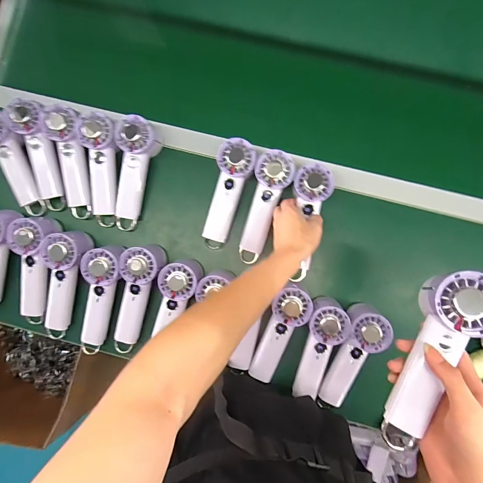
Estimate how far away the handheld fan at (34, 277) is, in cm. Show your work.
Endpoints: (49, 217), (27, 321)
True size ≈ 19.6 cm
Size in pixels = √((49 - 27)² + (321 - 217)²) = 106 px
Focal length ≈ 330 px
Depth = focal length · true size / size in pixels = 330 · 19.6 / 106 = 61.0 cm
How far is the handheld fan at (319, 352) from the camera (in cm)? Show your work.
Endpoints: (335, 300), (311, 397)
True size ≈ 16.9 cm
Size in pixels = √((335 - 311)² + (397 - 300)²) = 100 px
Depth = focal length · true size / size in pixels = 330 · 16.9 / 100 = 55.8 cm
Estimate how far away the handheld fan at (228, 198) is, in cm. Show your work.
Endpoints: (241, 138), (214, 249)
True size ≈ 19.7 cm
Size in pixels = √((241 - 214)² + (249 - 138)²) = 114 px
Depth = focal length · true size / size in pixels = 330 · 19.7 / 114 = 57.0 cm
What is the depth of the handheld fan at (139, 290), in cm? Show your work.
Endpoints: (157, 244), (117, 352)
True size ≈ 20.6 cm
Size in pixels = √((157 - 117)² + (352 - 244)²) = 115 px
Depth = focal length · true size / size in pixels = 330 · 20.6 / 115 = 59.1 cm
